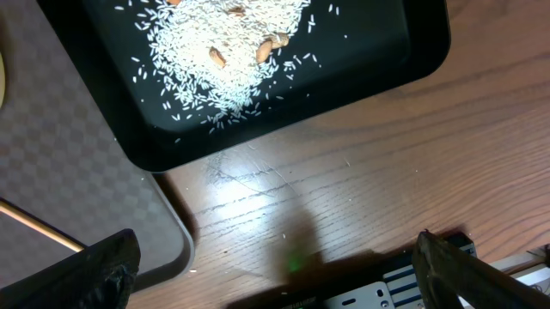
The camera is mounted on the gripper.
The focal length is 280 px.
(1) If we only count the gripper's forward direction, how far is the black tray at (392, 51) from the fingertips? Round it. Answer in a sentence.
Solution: The gripper's remaining advance to be level with the black tray is 19 cm.
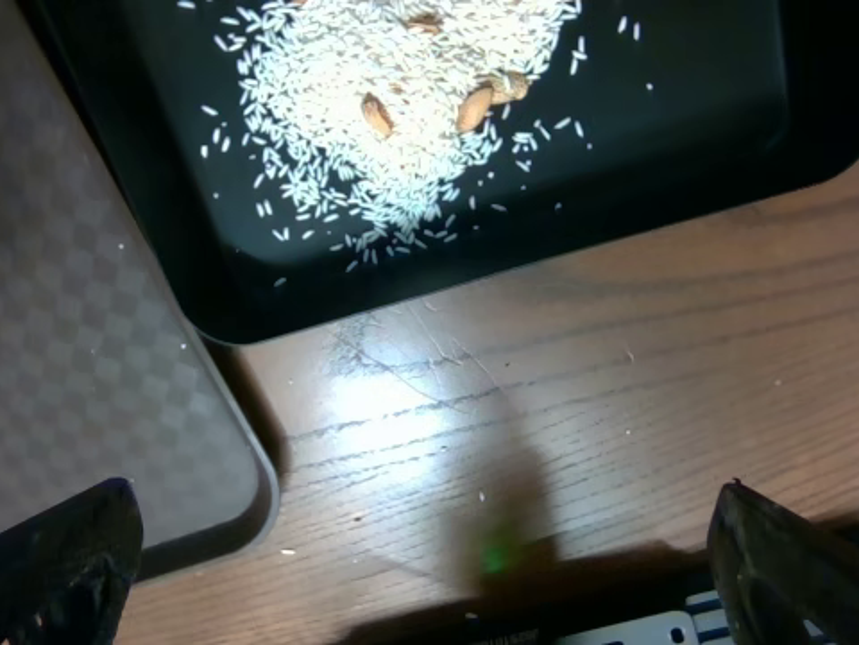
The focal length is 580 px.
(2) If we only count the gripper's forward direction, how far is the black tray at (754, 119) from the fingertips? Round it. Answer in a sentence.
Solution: The gripper's remaining advance to be level with the black tray at (754, 119) is 18 cm.
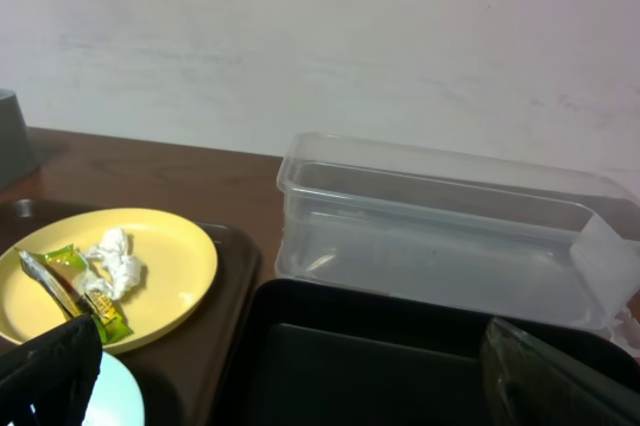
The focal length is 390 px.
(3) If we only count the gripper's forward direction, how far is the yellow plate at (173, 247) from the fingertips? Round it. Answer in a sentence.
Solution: The gripper's remaining advance to be level with the yellow plate is 26 cm.
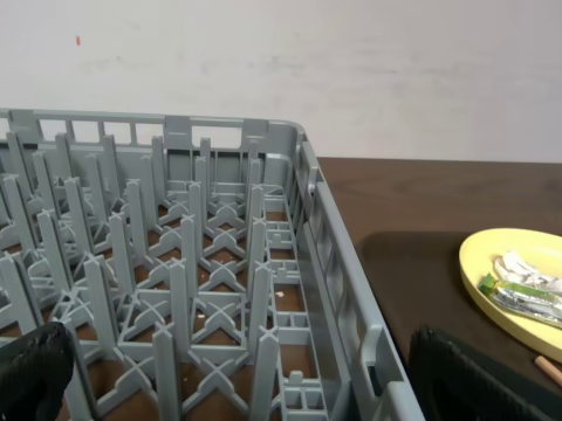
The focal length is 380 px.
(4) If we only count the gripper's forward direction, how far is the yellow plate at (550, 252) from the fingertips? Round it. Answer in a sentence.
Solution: The gripper's remaining advance to be level with the yellow plate is 27 cm.
